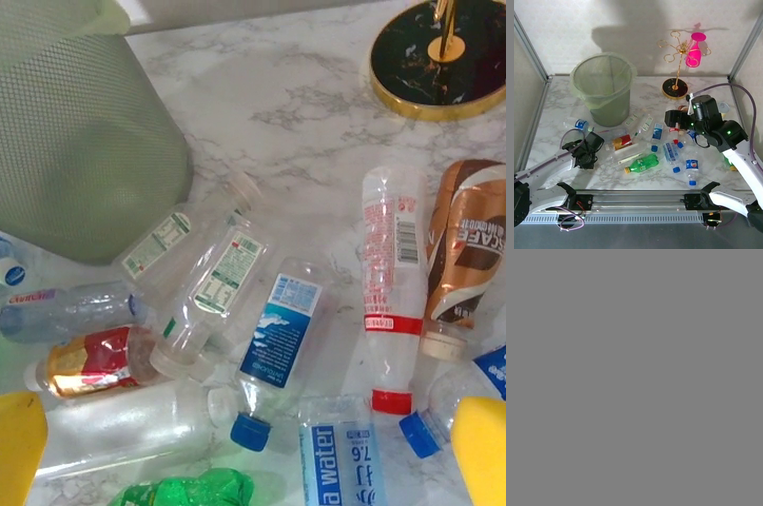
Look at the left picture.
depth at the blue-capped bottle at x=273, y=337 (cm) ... 33.9
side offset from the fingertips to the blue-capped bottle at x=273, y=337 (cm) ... right 1.9
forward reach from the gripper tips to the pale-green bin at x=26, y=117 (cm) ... 22.4
